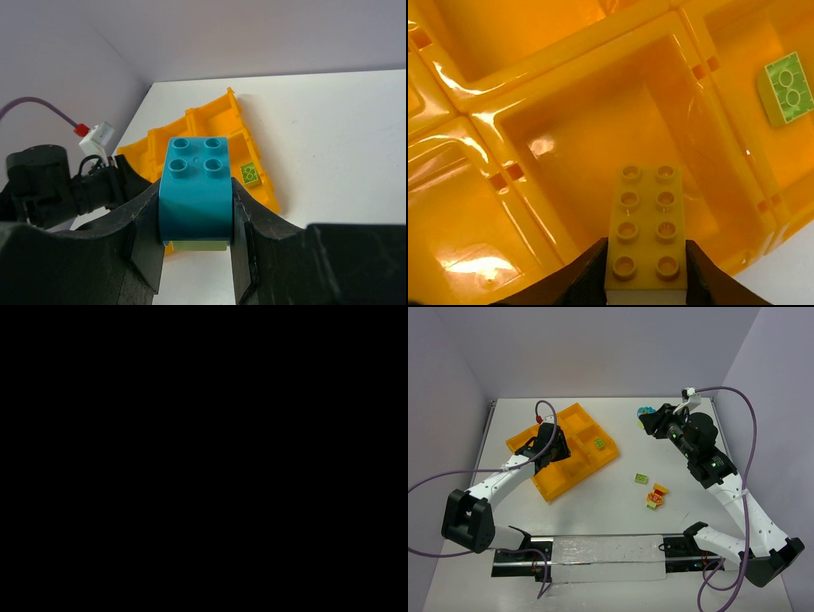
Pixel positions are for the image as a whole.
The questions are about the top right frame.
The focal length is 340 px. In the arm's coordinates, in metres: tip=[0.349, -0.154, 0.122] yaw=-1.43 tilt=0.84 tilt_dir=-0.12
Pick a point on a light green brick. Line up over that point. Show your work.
Light green brick: pixel (787, 89)
Going straight down, the gripper lands at: (646, 244)
Error right in the image ≈ 0.133 m
Error up in the image ≈ 0.100 m
Image right, in the arm's axes = (cos(yaw), sin(yaw)) = (cos(-1.43), sin(-1.43)) = (0.140, -0.990)
Image up, in the arm's axes = (-sin(yaw), cos(yaw)) = (0.990, 0.140)
Move = error right · image right + error up · image up = 0.133 · (0.140, -0.990) + 0.100 · (0.990, 0.140) = (0.118, -0.118) m
New position = tip + move = (0.349, -0.154) + (0.118, -0.118) = (0.467, -0.272) m
Length of the move = √(0.118² + (-0.118)²) = 0.167 m
Already lined up (within 0.02 m)? 0.167 ≥ 0.02, so no
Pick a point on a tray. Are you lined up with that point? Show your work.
Tray: pixel (470, 98)
Going straight down, the gripper lands at: (646, 244)
Error right in the image ≈ -0.077 m
Error up in the image ≈ 0.065 m
Image right, in the arm's axes = (cos(yaw), sin(yaw)) = (cos(-1.43), sin(-1.43)) = (0.140, -0.990)
Image up, in the arm's axes = (-sin(yaw), cos(yaw)) = (0.990, 0.140)
Move = error right · image right + error up · image up = -0.077 · (0.140, -0.990) + 0.065 · (0.990, 0.140) = (0.054, 0.085) m
New position = tip + move = (0.349, -0.154) + (0.054, 0.085) = (0.403, -0.069) m
Length of the move = √(0.054² + 0.085²) = 0.101 m
Lined up (within 0.02 m)? 0.101 ≥ 0.02, so no
